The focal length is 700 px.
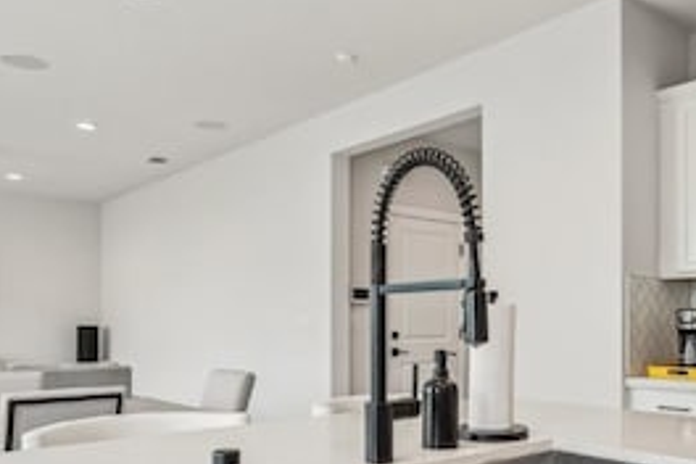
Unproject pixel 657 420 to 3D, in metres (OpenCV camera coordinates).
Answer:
(0.78, 0.47, 1.61)

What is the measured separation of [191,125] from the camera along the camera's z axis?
590 centimetres

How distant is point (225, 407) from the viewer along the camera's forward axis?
164 inches

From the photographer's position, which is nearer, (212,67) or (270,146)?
(212,67)

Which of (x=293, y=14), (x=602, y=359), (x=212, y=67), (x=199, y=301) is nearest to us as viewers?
(x=602, y=359)

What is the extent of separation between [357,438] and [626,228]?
2.24 m

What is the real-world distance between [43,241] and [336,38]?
6.47 metres

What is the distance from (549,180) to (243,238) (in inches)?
132

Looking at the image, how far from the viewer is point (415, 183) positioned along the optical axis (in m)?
5.71

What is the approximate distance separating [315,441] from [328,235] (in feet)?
12.7

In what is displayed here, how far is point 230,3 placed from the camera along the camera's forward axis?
373cm

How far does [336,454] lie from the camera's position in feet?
4.02

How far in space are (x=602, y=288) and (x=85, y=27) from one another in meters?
3.01

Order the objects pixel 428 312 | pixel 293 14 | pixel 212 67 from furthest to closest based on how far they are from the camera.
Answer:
pixel 428 312
pixel 212 67
pixel 293 14

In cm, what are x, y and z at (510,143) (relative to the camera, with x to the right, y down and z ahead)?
(91, -47, 384)

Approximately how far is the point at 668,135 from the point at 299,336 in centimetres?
311

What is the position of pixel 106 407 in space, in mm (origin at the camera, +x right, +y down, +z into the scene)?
(-1066, 813, 3297)

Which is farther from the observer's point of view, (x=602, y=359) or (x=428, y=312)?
(x=428, y=312)

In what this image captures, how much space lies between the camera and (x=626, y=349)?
310 centimetres

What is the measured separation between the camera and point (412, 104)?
15.1 ft

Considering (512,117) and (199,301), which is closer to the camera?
(512,117)

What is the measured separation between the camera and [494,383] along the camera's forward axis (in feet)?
4.46

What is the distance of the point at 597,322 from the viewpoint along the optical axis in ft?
10.6
